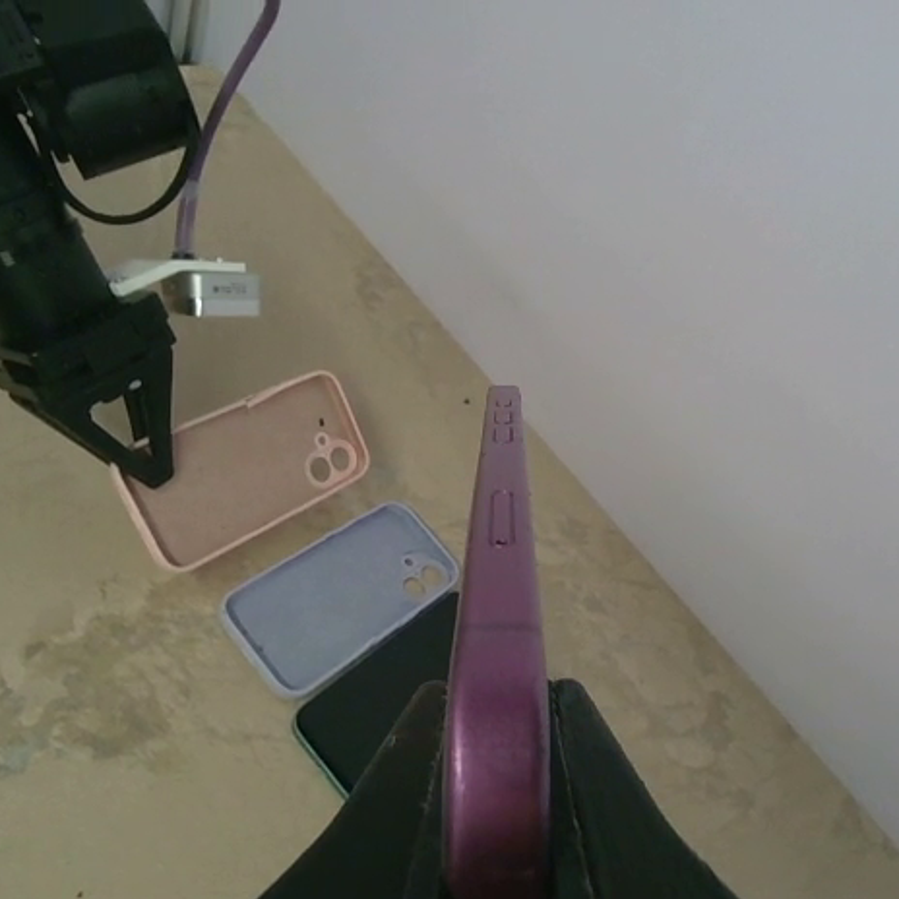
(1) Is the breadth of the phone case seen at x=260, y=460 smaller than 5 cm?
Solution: no
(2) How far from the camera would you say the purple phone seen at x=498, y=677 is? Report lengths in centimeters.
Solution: 7.5 cm
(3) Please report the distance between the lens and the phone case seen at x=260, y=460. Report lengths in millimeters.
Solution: 468 mm
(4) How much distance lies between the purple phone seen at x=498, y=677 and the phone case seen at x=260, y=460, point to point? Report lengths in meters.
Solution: 0.419 m
